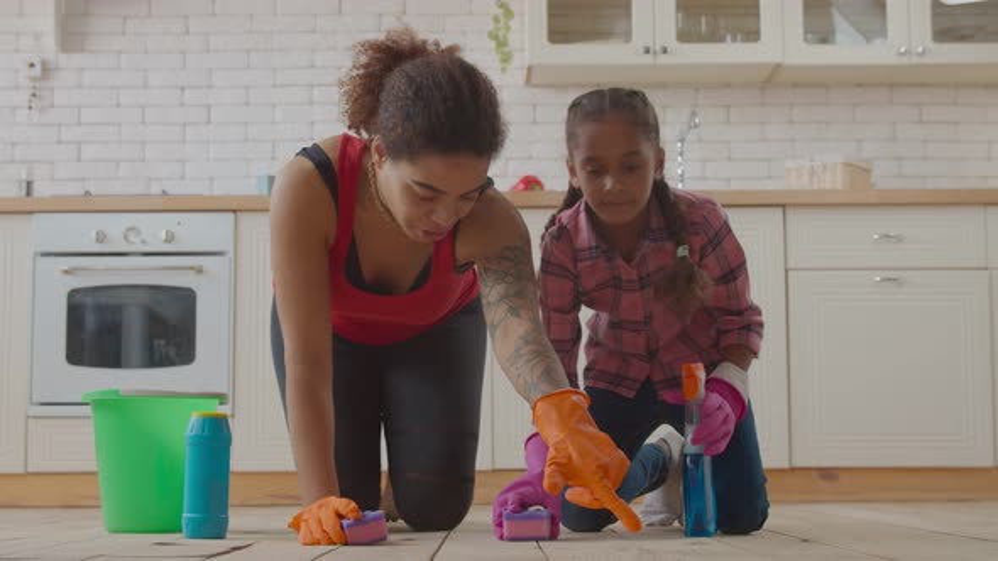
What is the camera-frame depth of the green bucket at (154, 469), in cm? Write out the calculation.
Opposite edges: (154, 391), (154, 532)
True span across the line of sight ≈ 24.6 cm
Span in the image = 532 - 391 = 141 px
Focal length ≈ 1260 px
Depth = focal length * true span / span in the image = 1260 * 24.6 / 141 = 219.8 cm
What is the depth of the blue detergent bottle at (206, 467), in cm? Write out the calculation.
Opposite edges: (209, 412), (204, 538)
True span across the line of sight ≈ 19.7 cm
Span in the image = sqrt((209 - 204)^2 + (538 - 412)^2) = 126 px
Depth = focal length * true span / span in the image = 1260 * 19.7 / 126 = 197.0 cm
